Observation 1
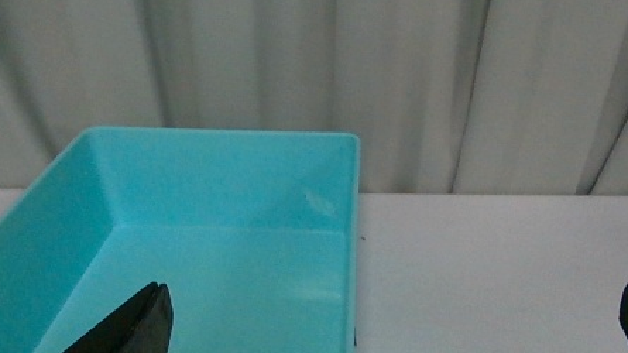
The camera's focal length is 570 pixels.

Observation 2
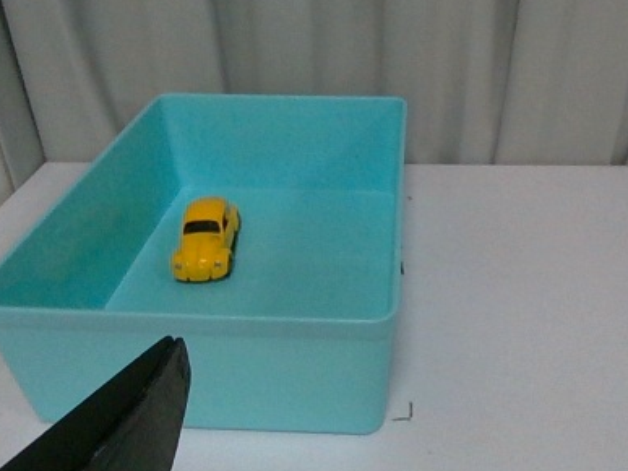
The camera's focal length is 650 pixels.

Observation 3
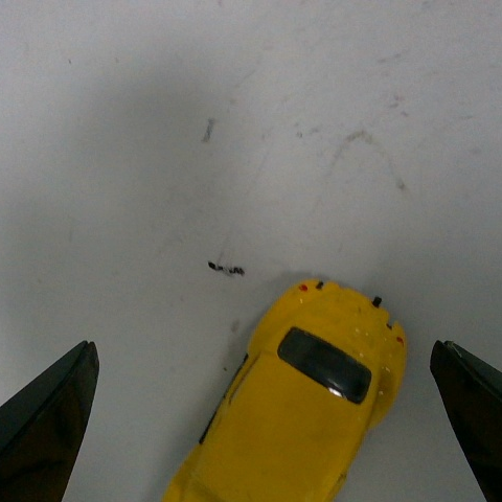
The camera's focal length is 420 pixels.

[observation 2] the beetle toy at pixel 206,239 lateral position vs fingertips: Left by 0.148 metres.
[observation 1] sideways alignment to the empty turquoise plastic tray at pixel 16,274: Left by 0.233 metres.
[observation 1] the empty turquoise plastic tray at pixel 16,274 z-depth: 0.390 metres.
